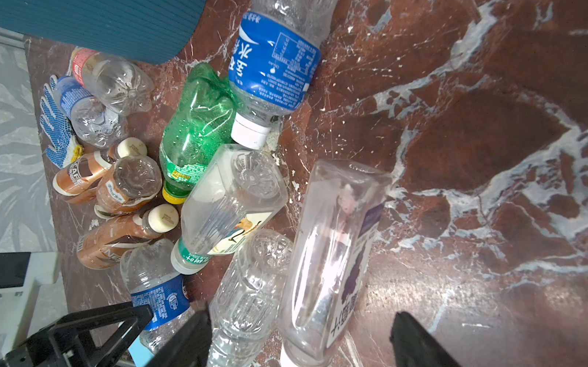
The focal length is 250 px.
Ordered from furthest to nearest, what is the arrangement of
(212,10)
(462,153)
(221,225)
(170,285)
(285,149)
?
(170,285) > (212,10) > (285,149) > (221,225) > (462,153)

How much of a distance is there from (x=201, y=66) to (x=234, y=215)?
0.12 metres

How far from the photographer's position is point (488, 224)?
0.16 meters

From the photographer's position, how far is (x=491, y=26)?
5.98 inches

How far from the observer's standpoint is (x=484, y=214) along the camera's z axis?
0.527 feet

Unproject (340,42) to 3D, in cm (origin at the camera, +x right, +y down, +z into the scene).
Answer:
(3.9, -10.8, 20.3)

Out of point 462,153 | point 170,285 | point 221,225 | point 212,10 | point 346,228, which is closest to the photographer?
point 346,228

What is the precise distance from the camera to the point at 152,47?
0.962ft

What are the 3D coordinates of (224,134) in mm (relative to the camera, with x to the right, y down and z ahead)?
(-62, -41, 222)

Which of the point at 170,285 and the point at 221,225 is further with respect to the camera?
the point at 170,285

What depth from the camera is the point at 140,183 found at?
0.31 metres

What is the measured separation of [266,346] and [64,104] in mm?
412

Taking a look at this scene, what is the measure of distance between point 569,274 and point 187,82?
0.29 meters

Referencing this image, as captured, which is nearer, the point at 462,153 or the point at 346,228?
the point at 346,228

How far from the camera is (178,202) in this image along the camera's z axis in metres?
0.30

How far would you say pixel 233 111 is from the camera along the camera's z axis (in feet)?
0.70

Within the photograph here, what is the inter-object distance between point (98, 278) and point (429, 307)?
56.8cm

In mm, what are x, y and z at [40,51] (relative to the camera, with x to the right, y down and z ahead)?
(-564, -277, 562)

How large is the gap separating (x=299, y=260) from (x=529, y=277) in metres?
0.14

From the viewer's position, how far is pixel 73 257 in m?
0.54

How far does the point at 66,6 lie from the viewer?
0.21m

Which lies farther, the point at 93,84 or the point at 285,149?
the point at 93,84

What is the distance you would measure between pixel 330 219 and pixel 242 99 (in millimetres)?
115
